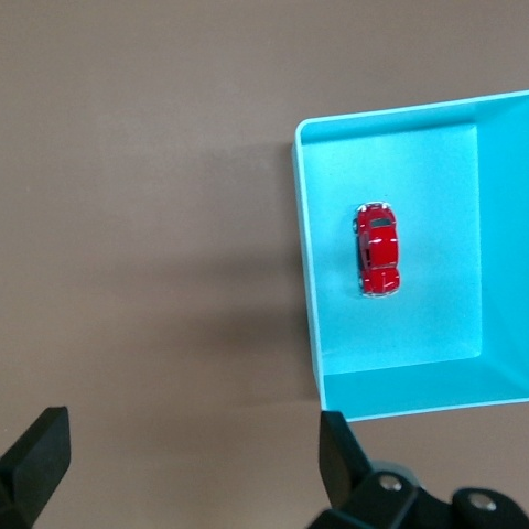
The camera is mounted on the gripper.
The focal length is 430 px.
planar fingertip move to the box at (x=305, y=254) (inches)	right by 4.0; up by 1.4
axial distance tip to the box at (x=305, y=254) (inches)	12.5
